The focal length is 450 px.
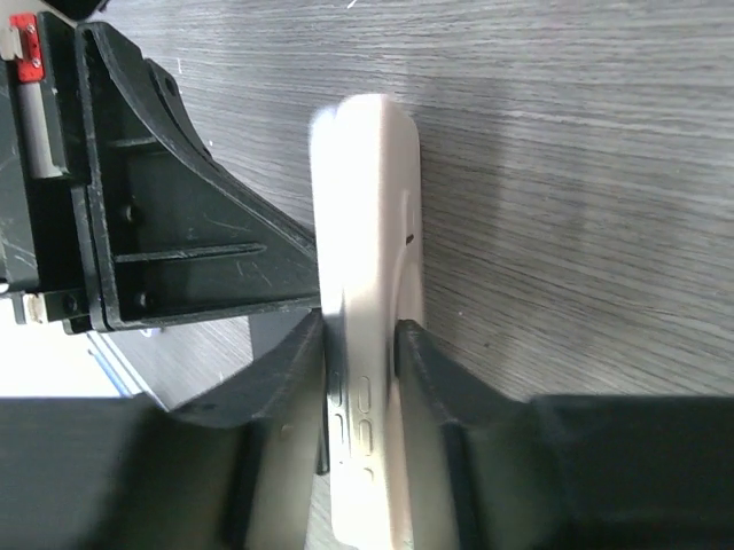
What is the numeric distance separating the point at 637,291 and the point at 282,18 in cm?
21.2

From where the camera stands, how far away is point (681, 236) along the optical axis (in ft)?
0.42

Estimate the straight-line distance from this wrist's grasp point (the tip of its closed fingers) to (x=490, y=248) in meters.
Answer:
0.06

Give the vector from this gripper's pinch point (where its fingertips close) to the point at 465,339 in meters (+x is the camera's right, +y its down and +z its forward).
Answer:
(0.043, 0.009, 0.038)

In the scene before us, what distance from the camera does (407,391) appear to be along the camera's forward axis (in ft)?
0.31

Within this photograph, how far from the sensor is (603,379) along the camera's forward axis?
0.491 ft

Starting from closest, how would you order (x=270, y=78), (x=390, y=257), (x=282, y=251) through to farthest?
(x=390, y=257), (x=282, y=251), (x=270, y=78)

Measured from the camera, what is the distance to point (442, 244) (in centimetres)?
18.7

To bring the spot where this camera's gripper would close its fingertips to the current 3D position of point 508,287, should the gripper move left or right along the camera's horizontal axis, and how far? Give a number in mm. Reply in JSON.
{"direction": "right", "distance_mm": 55}

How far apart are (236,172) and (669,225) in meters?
0.24

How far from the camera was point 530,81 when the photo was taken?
0.15 metres

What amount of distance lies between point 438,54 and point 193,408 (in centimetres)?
15.7

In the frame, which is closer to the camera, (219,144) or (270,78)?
(270,78)

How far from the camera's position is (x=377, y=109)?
12.0cm

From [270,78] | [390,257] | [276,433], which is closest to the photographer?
[276,433]

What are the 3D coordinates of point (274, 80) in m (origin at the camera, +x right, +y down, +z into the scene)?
(-0.052, -0.107, 0.247)

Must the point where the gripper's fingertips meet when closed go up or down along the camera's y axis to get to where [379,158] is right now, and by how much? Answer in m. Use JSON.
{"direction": "up", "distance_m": 0.049}

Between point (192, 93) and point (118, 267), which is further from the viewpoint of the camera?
point (192, 93)

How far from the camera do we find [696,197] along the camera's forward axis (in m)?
0.12

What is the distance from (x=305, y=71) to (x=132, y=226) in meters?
0.12

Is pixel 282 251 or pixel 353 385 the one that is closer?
pixel 353 385

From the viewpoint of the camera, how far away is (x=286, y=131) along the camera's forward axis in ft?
0.81

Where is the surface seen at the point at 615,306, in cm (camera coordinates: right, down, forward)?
(7.9, 1.0, 14.3)

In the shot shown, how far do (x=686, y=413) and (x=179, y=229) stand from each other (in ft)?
0.50

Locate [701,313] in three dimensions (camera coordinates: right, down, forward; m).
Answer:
(0.095, 0.011, 0.127)

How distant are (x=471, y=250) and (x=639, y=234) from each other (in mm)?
59

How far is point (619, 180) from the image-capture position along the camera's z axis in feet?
0.45
